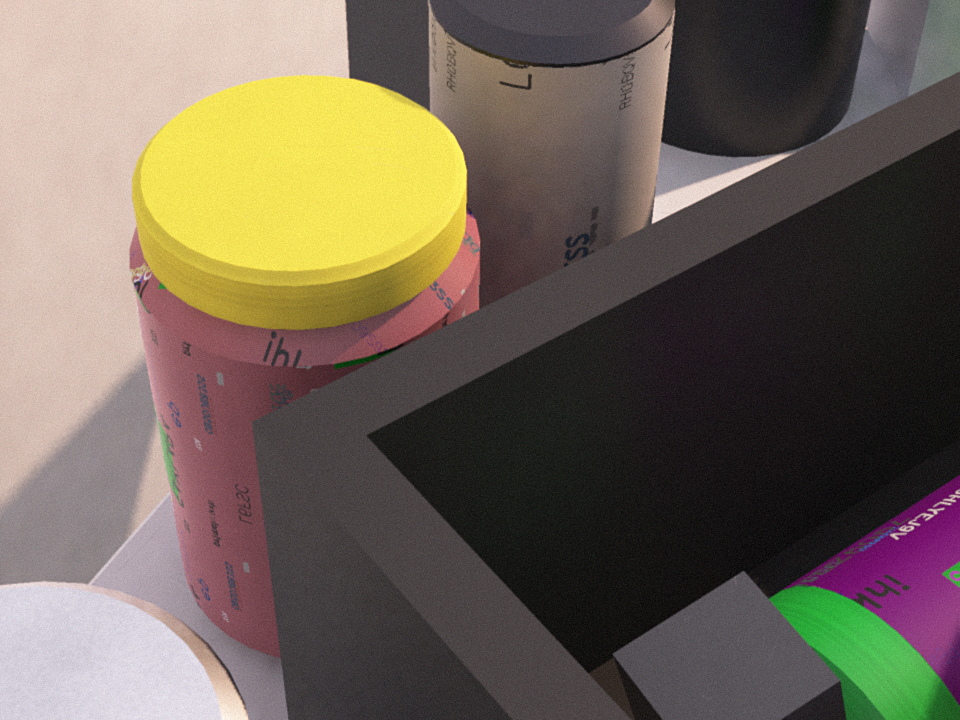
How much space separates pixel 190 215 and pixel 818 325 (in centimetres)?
13.5

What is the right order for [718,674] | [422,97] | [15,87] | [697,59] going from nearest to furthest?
[718,674] < [697,59] < [15,87] < [422,97]

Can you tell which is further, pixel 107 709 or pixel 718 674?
pixel 718 674

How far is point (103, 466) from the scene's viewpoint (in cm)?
86.8

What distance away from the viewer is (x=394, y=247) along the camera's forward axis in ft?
1.03

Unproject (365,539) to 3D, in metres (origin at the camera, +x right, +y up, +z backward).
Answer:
(-0.018, -0.029, -0.268)

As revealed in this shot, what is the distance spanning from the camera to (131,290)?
2.736 feet

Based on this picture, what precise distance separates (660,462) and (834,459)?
70 mm

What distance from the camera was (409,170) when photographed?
1.088ft

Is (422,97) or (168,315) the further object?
(422,97)

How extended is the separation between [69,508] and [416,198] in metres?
0.57

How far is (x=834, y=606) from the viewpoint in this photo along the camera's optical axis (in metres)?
0.33

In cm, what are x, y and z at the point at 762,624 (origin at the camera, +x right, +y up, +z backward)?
(5.0, -4.6, -29.6)

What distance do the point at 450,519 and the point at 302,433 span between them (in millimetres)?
43

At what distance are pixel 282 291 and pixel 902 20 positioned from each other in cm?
31.2

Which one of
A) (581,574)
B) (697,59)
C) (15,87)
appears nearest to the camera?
(581,574)

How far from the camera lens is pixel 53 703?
0.26m

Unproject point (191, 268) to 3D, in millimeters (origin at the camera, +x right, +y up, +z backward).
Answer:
(-54, 17, -314)

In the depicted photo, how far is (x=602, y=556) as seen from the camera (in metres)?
0.36

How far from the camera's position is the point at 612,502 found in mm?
350

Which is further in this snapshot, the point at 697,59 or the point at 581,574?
the point at 697,59

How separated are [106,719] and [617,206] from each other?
174 mm

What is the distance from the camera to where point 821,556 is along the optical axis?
1.364 ft
